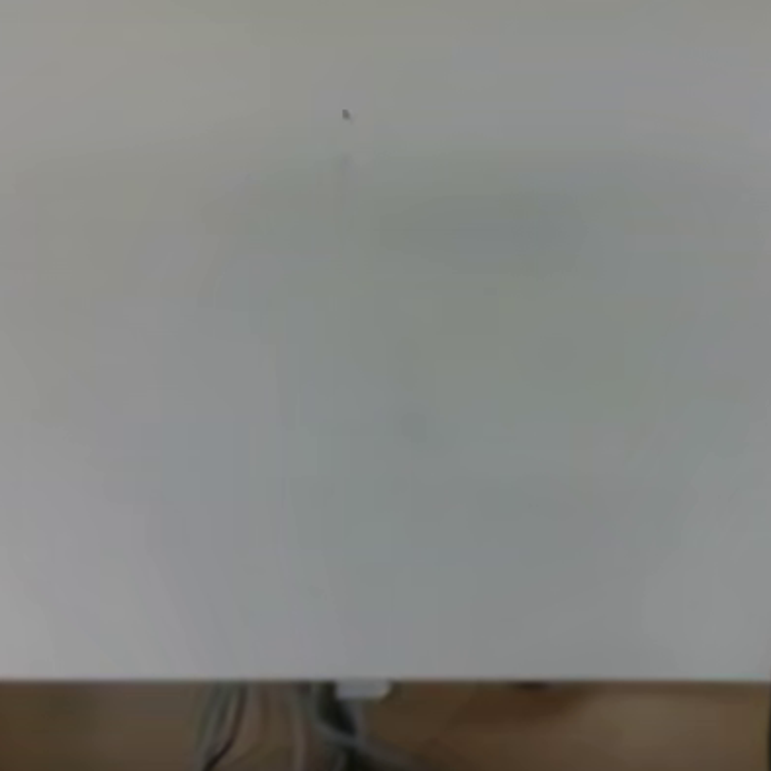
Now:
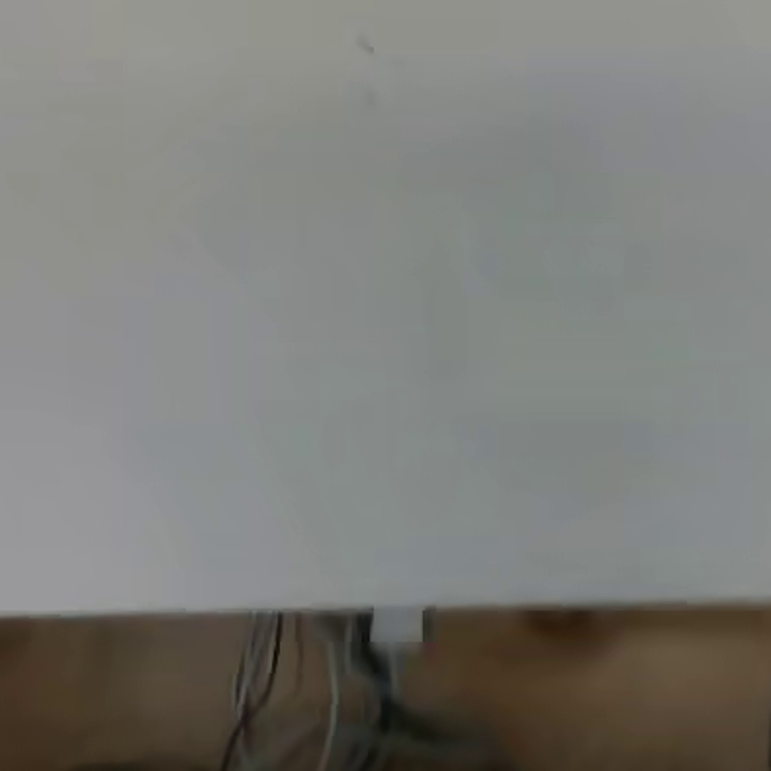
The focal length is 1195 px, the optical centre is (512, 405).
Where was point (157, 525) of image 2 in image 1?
[122, 568]
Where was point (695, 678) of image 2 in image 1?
[667, 738]
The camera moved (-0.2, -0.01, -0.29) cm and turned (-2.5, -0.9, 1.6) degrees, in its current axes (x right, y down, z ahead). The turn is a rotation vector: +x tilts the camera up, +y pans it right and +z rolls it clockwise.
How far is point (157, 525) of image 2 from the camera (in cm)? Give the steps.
In image 1: (122, 568)
Lens distortion: small
Corrected for the turn = (122, 568) rotated by (2.5, 0.9, -1.6) degrees = (149, 525)
Parallax in x = 149 − 157 = -8 px, too small to triangulate
Depth ≈ 47.3 cm
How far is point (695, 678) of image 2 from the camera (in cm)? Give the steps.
In image 1: (667, 738)
Lens distortion: small
Corrected for the turn = (667, 738) rotated by (2.5, 0.9, -1.6) degrees = (693, 678)
Parallax in x = 693 − 695 = -2 px, too small to triangulate
Depth ≈ 97.8 cm
